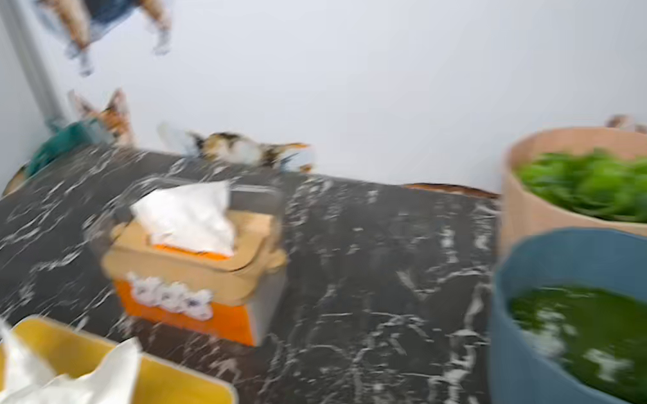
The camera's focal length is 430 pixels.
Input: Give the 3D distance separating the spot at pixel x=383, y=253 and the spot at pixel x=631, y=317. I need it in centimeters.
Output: 22.0
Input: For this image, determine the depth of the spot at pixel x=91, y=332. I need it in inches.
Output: 17.1
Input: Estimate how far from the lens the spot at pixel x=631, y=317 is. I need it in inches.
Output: 13.7
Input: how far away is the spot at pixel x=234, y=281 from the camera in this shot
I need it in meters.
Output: 0.382
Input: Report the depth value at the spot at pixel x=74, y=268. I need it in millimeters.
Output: 511
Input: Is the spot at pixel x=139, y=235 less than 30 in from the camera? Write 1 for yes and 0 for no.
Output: 1
